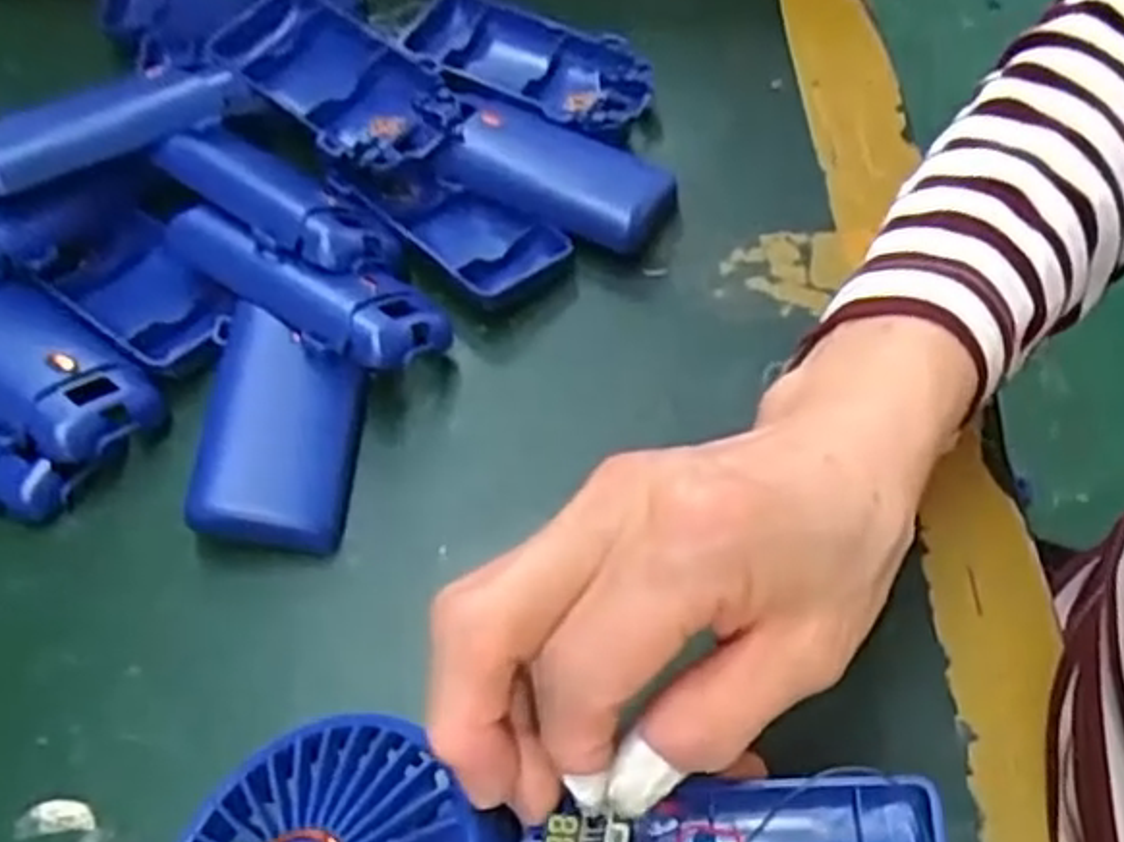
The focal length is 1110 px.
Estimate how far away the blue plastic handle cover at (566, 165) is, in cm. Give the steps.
Edge pixels: (458, 130), (664, 223)
Physical size ~ 8.1 cm
Apparent size = sqrt((664 - 458)**2 + (223 - 130)**2) = 226 px
Depth = focal length * physical size / apparent size = 1110 * 8.1 / 226 = 39.8 cm
